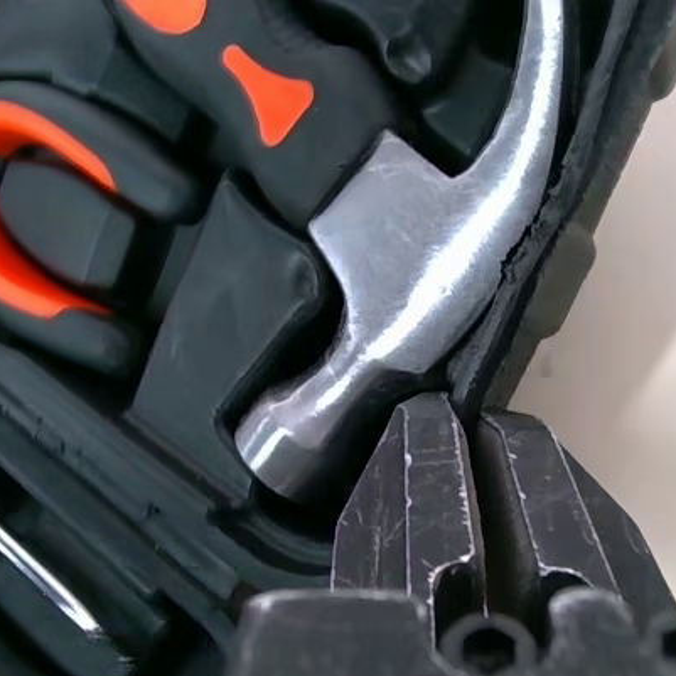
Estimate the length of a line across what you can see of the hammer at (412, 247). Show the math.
Actual size: about 6.7 cm
Endpoints: (244, 460), (562, 58)
Size in the image = sqrt((562 - 244)^2 + (460 - 58)^2) = 513 px
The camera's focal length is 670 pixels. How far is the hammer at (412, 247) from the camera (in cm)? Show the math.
Distance = focal length * actual size / size in the image = 670 * 6.7 / 513 = 8.8 cm
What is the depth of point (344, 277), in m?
0.101
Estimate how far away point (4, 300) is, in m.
0.141
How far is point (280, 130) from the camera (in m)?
0.108
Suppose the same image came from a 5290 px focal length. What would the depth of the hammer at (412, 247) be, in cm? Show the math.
Distance = focal length * actual size / size in the image = 5290 * 6.7 / 513 = 69.1 cm
